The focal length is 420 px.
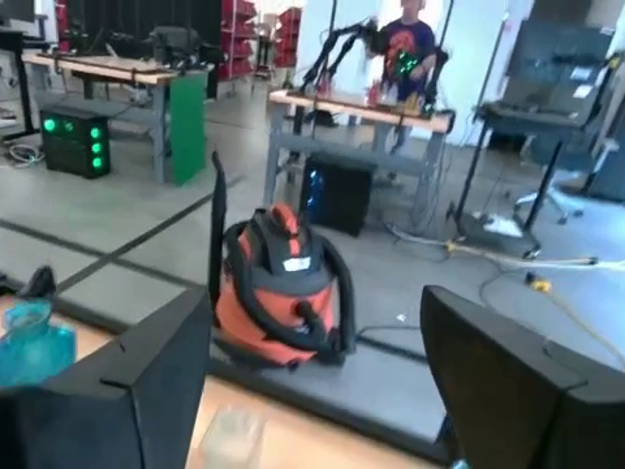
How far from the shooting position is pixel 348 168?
10.255 ft

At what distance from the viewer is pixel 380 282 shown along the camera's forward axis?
8.791 feet

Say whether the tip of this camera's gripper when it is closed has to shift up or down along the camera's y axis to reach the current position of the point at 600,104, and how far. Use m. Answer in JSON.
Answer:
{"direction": "up", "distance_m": 0.834}

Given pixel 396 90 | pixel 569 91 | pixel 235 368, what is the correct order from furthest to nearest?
1. pixel 396 90
2. pixel 569 91
3. pixel 235 368

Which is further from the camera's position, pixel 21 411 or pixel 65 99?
pixel 65 99

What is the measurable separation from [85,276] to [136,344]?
8.041 ft

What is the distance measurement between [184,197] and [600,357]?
288.0cm

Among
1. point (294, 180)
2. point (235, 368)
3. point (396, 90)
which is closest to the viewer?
point (235, 368)

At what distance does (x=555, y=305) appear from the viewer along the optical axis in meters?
2.73

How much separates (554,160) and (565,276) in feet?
2.83

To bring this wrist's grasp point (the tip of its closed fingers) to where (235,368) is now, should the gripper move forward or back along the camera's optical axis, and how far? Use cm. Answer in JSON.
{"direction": "forward", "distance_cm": 46.7}

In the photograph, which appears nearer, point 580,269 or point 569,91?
point 569,91

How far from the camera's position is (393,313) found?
7.884ft

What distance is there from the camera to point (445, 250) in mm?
3238

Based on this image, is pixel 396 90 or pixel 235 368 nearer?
pixel 235 368

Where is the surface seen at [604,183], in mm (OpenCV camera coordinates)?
(3108, -550, 4686)

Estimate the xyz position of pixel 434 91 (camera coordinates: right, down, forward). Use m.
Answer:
(0.910, -1.073, 3.231)

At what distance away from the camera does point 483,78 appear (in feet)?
12.47

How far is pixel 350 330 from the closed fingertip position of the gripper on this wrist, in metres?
1.56

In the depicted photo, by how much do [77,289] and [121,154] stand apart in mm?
2211

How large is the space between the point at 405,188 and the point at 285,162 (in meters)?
1.08

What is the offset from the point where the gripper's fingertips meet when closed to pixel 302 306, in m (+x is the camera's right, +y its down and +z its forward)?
(-0.043, 0.255, 1.499)

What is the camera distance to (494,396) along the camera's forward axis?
7.8cm

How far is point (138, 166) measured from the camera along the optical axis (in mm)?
3743

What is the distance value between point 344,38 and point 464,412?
11.446ft

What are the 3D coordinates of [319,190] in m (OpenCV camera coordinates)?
(0.049, -0.332, 3.229)

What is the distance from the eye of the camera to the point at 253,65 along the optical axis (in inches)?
207.07
